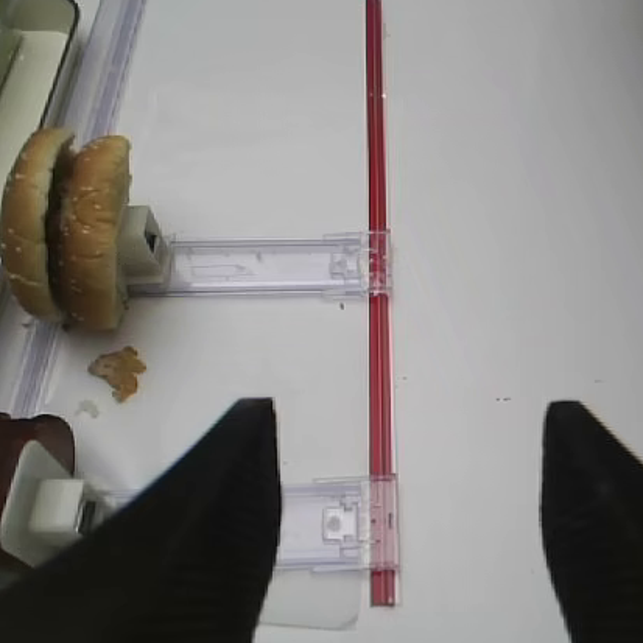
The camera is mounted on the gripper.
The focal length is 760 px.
Measured from the fingertips, the bun seen at (91, 281) is 24.9 cm away.
